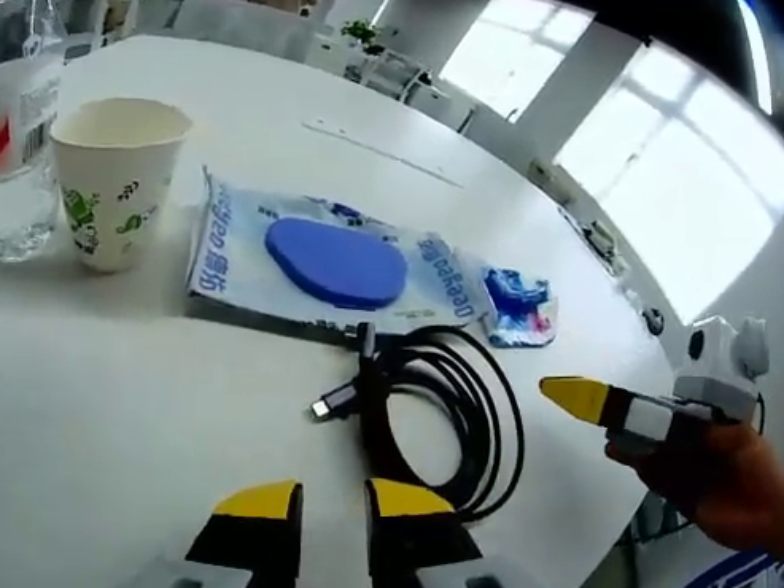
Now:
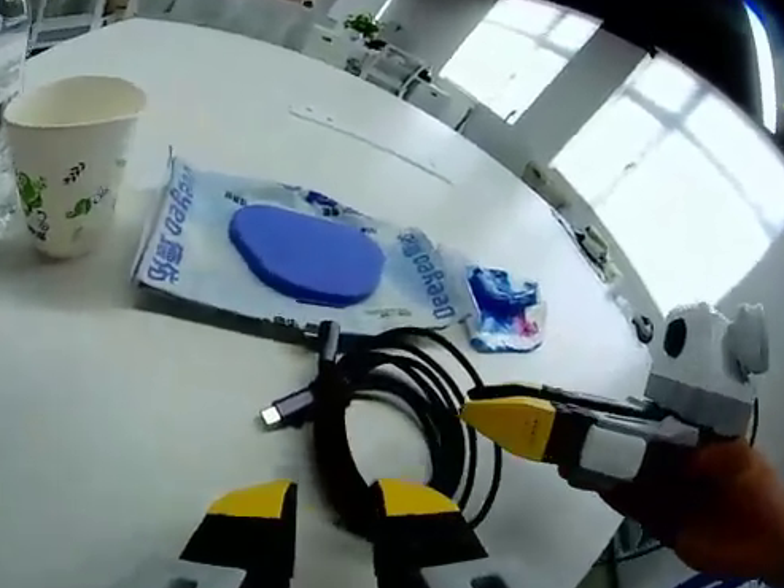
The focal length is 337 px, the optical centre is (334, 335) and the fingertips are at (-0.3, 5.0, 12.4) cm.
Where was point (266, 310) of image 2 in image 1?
[308, 314]
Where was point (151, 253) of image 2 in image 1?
[200, 265]
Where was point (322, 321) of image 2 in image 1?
[359, 323]
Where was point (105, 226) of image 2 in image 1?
[148, 241]
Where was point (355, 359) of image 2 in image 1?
[391, 356]
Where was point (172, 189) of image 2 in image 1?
[213, 206]
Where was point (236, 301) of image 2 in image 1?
[279, 307]
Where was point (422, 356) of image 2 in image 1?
[449, 352]
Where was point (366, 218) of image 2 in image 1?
[389, 227]
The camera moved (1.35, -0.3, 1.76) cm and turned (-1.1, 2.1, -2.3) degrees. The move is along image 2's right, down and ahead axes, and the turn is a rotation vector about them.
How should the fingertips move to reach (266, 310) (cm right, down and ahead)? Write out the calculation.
Same point in image 1: (308, 314)
Lens distortion: small
Without the rotation = (308, 314) rotated by (1.1, -2.1, 2.3) degrees = (296, 306)
Parallax in x = 296 - 266 = 30 px
Pixels from centre = 296 - 334 = -38 px
Depth = (focal length · move right - pixels from centre · move ahead) / parallax = (337 · 1.35 - (-38) · 1.76) / 30 = (454.95 - (-66.88)) / 30 = 521.83 / 30 = 17.4 cm
Right of the camera = (x - centre x) · depth / focal length = (266 - 334) · 17.4 / 337 = -3.5 cm
Down from the camera = (y - centre y) · depth / focal length = (310 - 335) · 17.4 / 337 = -1.3 cm
From the fingertips = (right, down, depth) - fingertips = (-3.5, -1.3, 17.4) - (-0.3, 5.0, 12.4) = (-3.2, -6.3, 5.0) cm
Between the fingers? no
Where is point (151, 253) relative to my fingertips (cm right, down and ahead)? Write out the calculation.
Same point in image 1: (200, 265)
Lens distortion: too large to triangulate
Depth by eye ≈ 13.9 cm
Right of the camera ≈ -8.6 cm
Down from the camera ≈ -3.9 cm
From the fingertips = (right, down, depth) - fingertips = (-8.6, -3.9, 13.9) - (-0.3, 5.0, 12.4) = (-8.3, -8.9, 1.5) cm
Between the fingers? no
